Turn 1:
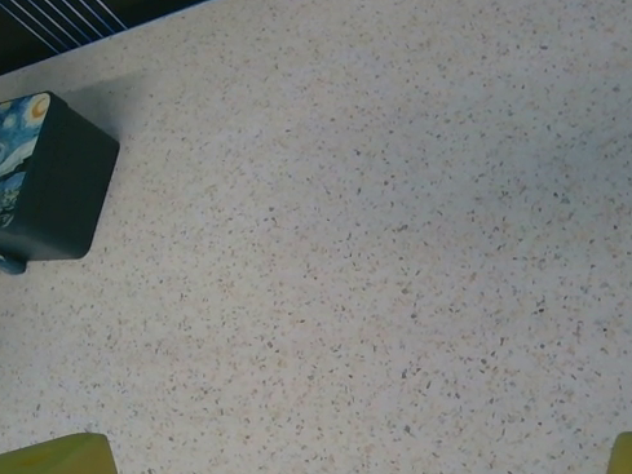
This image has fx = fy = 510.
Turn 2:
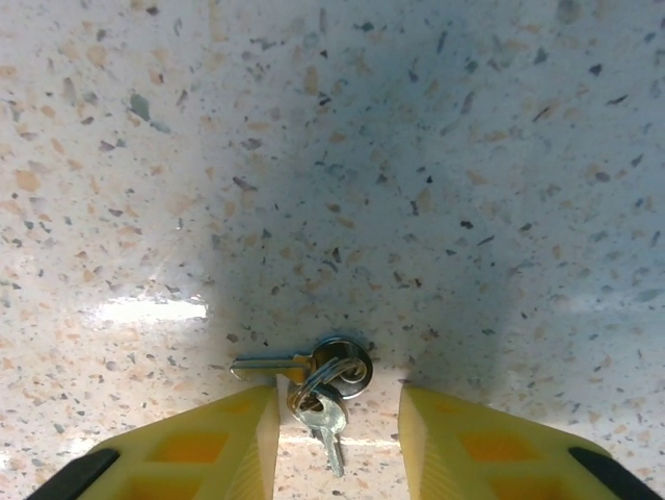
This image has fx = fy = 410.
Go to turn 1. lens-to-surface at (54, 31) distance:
63.1 centimeters
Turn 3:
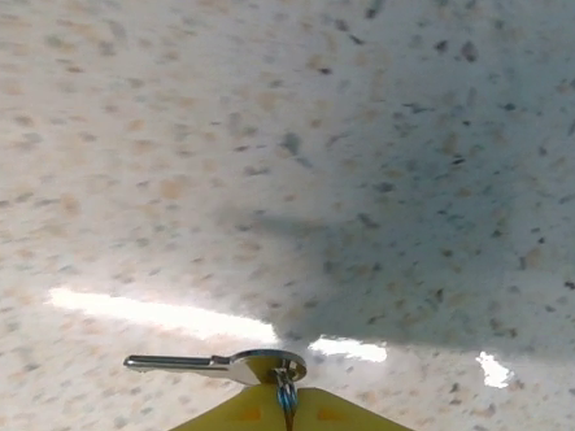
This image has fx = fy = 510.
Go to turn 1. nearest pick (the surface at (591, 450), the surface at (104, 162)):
the surface at (591, 450)
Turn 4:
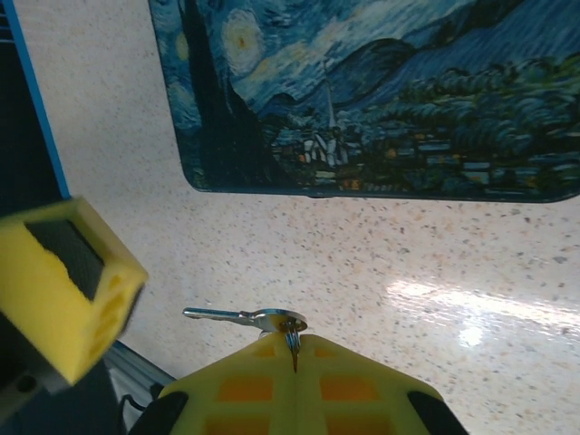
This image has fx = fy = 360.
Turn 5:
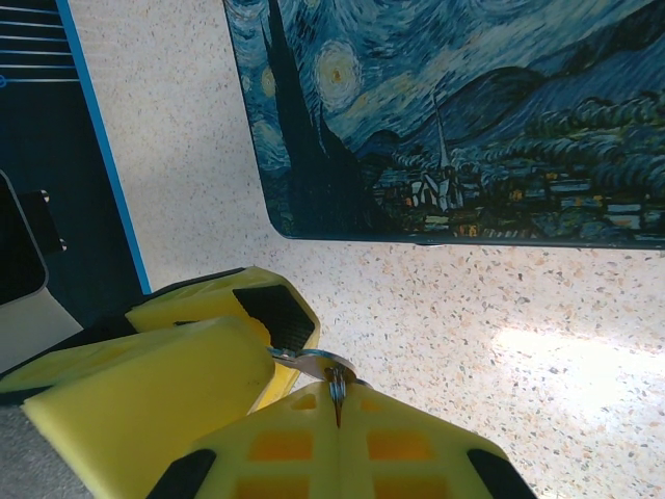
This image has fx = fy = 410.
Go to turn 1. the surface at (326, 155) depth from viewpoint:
39.0 centimeters
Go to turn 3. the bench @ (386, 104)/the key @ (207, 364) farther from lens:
the key
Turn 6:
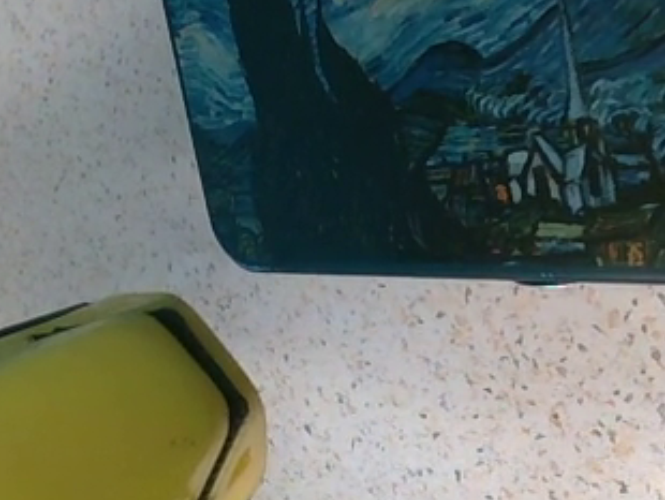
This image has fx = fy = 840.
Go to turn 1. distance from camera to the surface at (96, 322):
43.1 centimeters
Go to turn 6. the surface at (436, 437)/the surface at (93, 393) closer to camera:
the surface at (93, 393)
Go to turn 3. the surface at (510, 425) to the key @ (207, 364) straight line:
6.7 centimeters
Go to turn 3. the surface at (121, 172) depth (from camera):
10.5 centimeters
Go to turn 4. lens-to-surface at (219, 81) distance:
15.2 centimeters
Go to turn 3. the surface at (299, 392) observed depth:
8.7 centimeters
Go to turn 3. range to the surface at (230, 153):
10.0 centimeters
